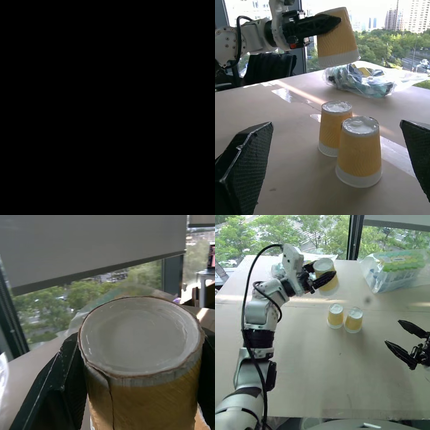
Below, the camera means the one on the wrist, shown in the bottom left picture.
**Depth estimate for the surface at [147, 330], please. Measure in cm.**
~7.5 centimetres

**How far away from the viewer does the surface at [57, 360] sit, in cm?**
~6.9 centimetres

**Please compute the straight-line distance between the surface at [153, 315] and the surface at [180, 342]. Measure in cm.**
~2.0 centimetres

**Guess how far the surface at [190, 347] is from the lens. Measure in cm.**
~6.2 centimetres

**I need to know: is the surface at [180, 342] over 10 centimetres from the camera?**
no

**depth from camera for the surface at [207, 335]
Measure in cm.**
~7.1 centimetres

